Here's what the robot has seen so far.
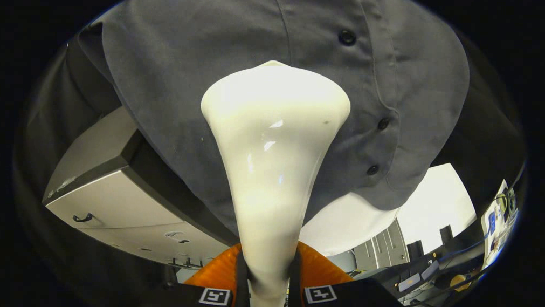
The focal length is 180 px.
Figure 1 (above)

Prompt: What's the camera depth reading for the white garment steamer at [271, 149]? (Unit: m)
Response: 0.103 metres

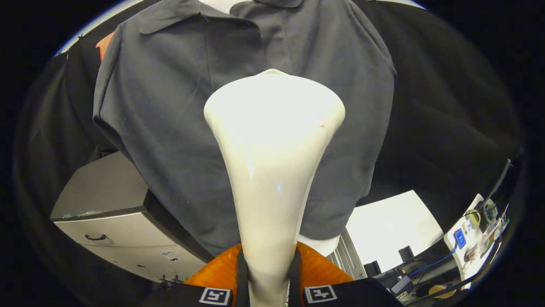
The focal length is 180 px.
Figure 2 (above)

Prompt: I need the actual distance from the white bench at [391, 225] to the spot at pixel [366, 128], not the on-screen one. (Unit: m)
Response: 0.651 metres

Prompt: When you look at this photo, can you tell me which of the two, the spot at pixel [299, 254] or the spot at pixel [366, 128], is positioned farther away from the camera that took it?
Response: The spot at pixel [366, 128]

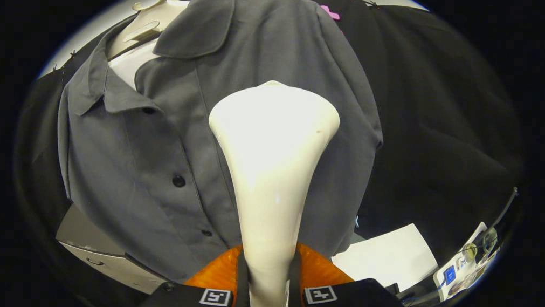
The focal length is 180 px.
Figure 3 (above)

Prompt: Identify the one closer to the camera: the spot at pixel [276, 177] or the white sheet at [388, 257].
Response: The spot at pixel [276, 177]

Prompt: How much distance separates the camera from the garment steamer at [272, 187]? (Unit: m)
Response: 0.099 metres

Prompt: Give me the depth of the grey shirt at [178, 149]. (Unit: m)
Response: 0.170 metres

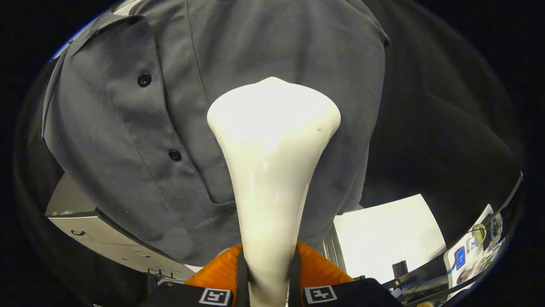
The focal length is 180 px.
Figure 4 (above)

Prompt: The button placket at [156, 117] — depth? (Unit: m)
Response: 0.138 metres

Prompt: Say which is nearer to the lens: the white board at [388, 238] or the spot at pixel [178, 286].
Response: The spot at pixel [178, 286]

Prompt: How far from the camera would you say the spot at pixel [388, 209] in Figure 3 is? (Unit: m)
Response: 0.978 metres

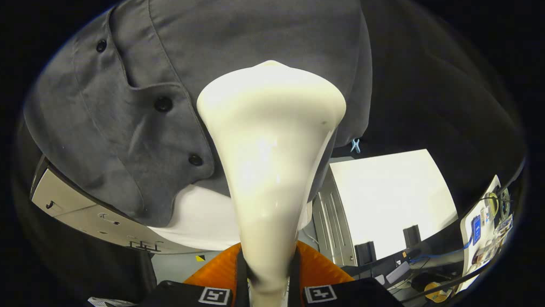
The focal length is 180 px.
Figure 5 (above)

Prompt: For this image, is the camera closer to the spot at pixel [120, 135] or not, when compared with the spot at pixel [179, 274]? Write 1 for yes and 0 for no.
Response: 1

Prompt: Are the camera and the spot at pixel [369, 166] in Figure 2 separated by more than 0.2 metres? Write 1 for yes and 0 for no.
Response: 1

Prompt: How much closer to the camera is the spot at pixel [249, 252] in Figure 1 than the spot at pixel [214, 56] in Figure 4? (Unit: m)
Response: 0.025 metres

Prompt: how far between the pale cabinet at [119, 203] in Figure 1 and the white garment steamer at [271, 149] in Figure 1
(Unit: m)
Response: 0.243 metres

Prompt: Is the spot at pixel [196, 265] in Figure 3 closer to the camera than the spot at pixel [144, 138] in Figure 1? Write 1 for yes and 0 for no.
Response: 0

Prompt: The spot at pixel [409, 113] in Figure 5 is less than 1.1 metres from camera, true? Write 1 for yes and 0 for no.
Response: 1

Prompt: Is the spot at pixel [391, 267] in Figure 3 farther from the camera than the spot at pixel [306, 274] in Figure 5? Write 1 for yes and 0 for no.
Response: 1

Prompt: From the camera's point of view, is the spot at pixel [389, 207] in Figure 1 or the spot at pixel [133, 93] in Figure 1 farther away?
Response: The spot at pixel [389, 207] in Figure 1

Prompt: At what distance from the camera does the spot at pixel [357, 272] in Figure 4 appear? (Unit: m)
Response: 0.430 metres

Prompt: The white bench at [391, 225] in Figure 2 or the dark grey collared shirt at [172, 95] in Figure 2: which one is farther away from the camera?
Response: The white bench

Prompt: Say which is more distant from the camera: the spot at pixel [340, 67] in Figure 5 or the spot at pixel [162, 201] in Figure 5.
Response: The spot at pixel [162, 201] in Figure 5

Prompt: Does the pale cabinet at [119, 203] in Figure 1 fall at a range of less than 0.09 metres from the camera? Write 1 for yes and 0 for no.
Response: 0

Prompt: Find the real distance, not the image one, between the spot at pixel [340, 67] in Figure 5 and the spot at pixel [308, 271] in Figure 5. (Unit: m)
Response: 0.167 metres

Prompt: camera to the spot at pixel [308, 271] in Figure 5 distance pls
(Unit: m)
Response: 0.080 metres

